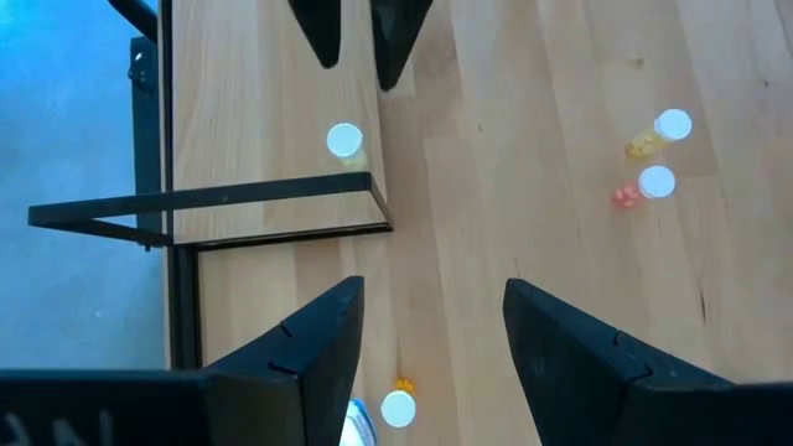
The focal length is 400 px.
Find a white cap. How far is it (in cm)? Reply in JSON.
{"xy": [398, 408], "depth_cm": 32.5}
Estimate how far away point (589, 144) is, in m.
0.408
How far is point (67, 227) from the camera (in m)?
0.253
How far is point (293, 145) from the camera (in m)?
0.375
